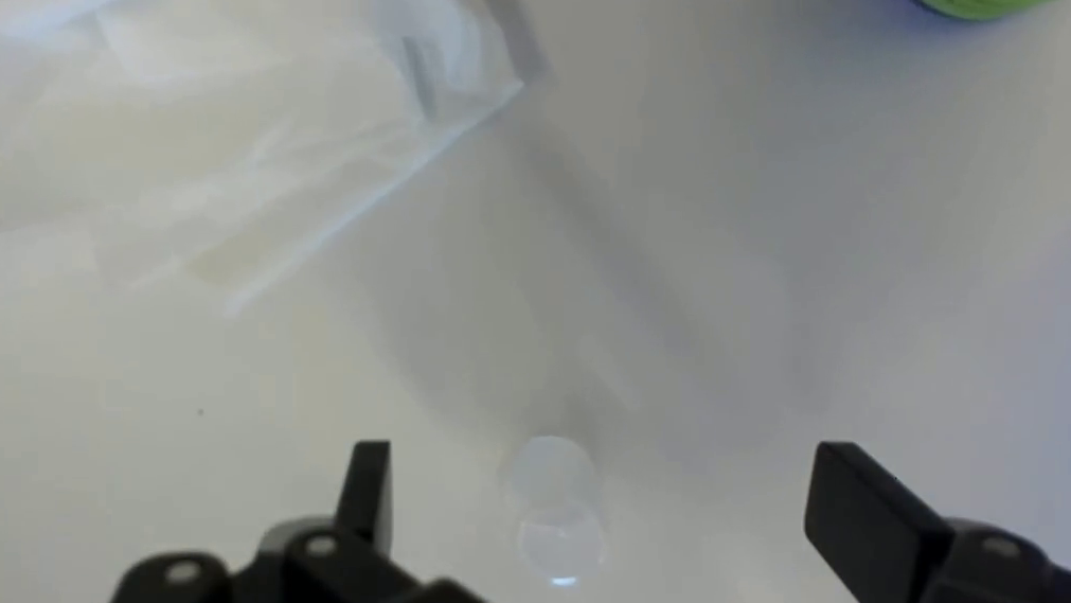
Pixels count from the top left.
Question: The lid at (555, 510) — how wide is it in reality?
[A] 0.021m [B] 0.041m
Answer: [A] 0.021m

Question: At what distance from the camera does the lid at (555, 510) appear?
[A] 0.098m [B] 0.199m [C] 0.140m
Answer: [B] 0.199m

